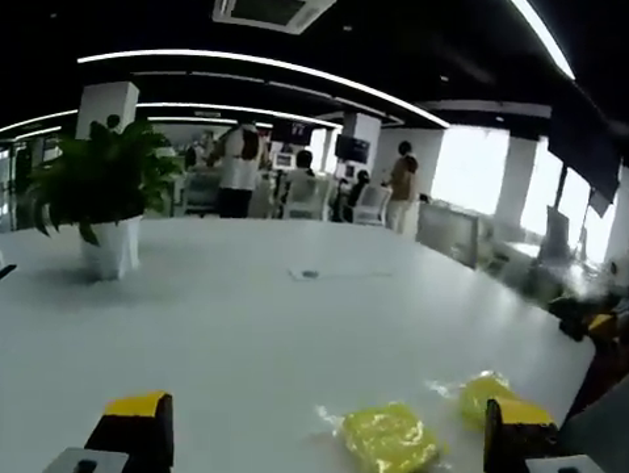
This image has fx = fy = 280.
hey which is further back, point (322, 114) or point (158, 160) point (322, 114)
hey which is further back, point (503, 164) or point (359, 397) point (503, 164)
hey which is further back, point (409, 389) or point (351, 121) point (351, 121)
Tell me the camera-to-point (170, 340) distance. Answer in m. 0.34
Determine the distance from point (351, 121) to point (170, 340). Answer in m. 6.75
